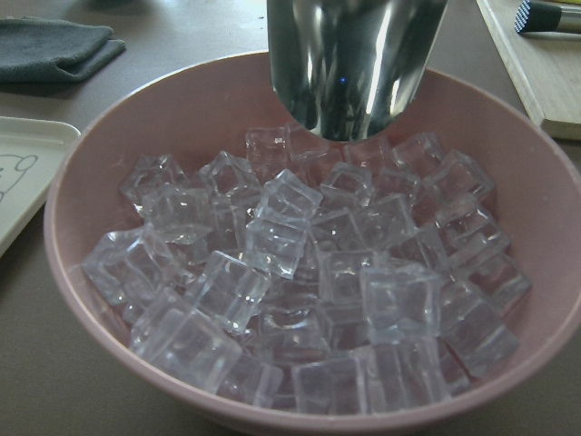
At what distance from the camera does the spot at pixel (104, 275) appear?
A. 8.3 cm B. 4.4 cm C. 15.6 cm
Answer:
C
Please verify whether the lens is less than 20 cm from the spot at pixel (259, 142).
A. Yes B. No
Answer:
B
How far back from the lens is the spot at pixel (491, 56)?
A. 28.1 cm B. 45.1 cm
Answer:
B
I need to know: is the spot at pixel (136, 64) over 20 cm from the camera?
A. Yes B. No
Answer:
A
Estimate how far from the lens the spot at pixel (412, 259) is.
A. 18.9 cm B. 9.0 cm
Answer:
A
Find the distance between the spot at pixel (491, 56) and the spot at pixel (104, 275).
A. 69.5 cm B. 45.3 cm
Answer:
B
